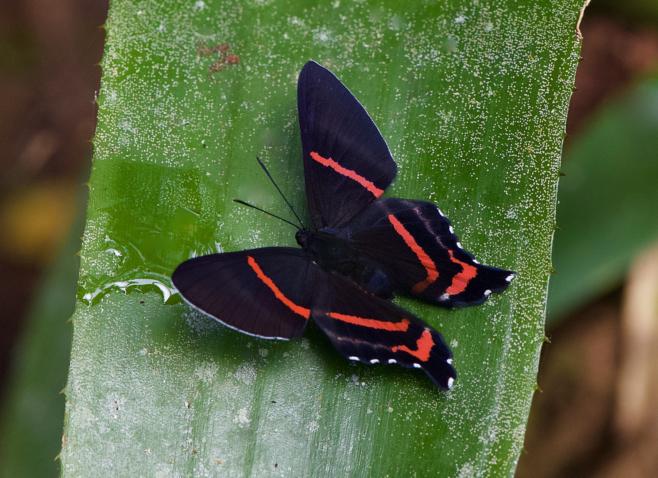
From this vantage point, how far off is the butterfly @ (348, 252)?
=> 7.3 centimetres
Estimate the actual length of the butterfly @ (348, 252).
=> 4.0 centimetres
